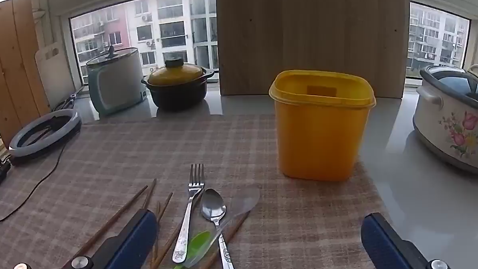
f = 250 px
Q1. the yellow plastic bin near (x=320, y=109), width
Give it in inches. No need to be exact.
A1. I'd put it at 5 inches.

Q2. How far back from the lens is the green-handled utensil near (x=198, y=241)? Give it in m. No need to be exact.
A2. 0.28 metres.

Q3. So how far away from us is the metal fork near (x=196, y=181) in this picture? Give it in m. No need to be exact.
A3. Approximately 0.38 metres.

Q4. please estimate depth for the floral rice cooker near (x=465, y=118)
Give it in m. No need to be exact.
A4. 0.32 metres or so.

